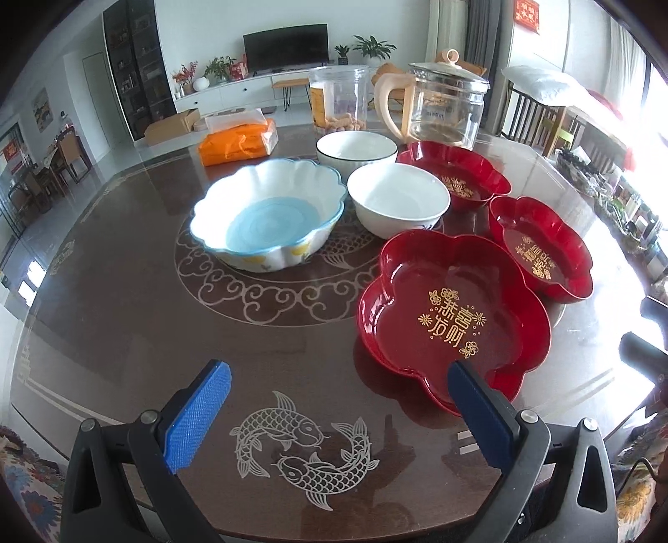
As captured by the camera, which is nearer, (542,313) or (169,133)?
(542,313)

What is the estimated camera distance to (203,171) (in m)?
0.409

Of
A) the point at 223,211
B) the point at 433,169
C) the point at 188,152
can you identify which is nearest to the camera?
the point at 223,211

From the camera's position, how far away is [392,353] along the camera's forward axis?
0.667 feet

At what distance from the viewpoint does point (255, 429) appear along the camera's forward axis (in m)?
0.173

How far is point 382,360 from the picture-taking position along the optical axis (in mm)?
173

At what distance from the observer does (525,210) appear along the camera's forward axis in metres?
0.289

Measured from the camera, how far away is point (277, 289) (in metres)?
0.249

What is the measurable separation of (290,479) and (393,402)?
10.2 centimetres

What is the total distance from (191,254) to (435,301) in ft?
0.935

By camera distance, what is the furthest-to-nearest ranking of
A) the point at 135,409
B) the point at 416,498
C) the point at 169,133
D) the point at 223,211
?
the point at 169,133
the point at 223,211
the point at 135,409
the point at 416,498

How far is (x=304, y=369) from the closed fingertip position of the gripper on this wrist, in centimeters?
8.4

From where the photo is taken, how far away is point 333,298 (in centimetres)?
24.2

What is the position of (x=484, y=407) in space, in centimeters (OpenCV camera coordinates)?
(5.0, 4.1, 7.1)

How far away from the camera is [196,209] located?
24.9 cm

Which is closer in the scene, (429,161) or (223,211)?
(223,211)

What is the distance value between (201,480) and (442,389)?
21.4 cm

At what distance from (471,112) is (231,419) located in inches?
21.67

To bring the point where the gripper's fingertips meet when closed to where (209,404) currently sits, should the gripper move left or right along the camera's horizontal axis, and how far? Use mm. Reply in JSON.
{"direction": "left", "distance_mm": 50}

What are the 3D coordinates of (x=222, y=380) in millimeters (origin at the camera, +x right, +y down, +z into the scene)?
(-49, 40, 97)

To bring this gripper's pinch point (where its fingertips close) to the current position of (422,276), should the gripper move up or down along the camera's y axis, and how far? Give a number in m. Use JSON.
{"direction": "up", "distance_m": 0.045}

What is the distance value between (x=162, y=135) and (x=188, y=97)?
1.644ft

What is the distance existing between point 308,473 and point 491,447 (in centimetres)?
14.5

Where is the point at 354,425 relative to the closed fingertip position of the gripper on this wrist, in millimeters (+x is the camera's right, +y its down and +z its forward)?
(13, 70, 46)

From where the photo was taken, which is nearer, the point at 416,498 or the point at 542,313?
the point at 416,498

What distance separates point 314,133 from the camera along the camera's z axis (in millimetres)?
476

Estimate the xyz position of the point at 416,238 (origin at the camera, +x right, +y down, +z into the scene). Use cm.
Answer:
(7.4, -4.6, 23.5)
